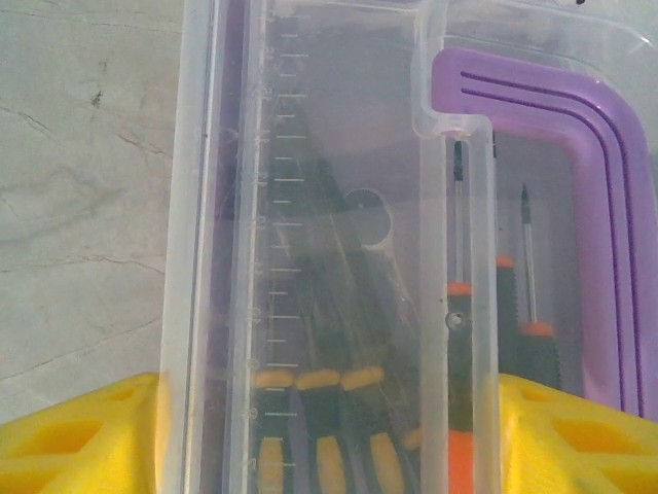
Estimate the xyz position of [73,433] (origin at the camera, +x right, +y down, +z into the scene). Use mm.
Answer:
(-42, 31, 68)

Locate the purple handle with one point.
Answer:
(607, 206)

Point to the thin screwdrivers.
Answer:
(458, 340)

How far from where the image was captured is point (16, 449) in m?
0.07

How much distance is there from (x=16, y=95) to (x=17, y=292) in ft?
0.30

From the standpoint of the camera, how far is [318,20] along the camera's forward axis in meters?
0.13

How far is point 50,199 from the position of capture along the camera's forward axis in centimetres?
18.5

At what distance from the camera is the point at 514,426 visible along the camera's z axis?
3.12 inches

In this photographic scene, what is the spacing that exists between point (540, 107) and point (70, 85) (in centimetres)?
20.2

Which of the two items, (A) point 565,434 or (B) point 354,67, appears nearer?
(A) point 565,434

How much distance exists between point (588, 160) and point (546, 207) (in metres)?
0.02

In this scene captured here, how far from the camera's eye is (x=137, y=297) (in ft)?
0.62

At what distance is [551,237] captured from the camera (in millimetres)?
126

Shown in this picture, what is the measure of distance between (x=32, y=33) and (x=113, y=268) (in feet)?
0.39

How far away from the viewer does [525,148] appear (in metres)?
0.13

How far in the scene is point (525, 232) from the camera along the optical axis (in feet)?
0.41

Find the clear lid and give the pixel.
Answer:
(308, 206)

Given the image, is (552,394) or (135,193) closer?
(552,394)

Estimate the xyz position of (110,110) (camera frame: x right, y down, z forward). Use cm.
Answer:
(-10.2, -6.6, 19.3)
